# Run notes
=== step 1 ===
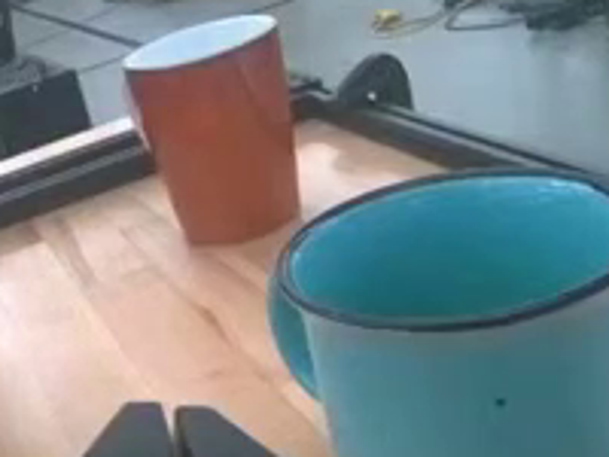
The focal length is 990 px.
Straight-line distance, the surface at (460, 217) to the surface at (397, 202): 0.9in.
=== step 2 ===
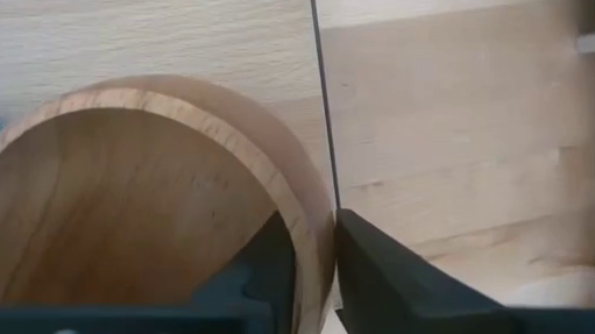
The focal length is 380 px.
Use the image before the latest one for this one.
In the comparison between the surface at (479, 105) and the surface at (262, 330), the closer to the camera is the surface at (262, 330).
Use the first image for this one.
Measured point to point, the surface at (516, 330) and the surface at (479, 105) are 129.9in apart.
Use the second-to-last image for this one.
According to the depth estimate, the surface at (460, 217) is 15.2in from the camera.
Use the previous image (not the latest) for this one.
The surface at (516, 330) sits 11.3in from the camera.
